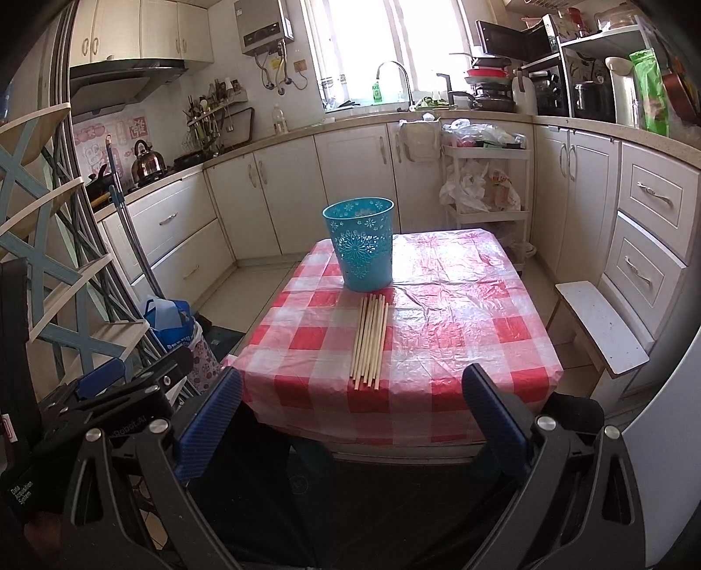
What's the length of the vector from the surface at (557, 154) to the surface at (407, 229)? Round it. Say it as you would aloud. eighty-eight centimetres
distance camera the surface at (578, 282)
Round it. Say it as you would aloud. sixty-five centimetres
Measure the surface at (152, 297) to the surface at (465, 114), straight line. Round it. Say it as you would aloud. one hundred fifty centimetres
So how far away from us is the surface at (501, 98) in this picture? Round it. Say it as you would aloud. ninety-five centimetres
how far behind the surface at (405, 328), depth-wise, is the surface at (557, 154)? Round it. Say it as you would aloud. thirty-five centimetres
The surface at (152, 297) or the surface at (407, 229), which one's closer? the surface at (152, 297)
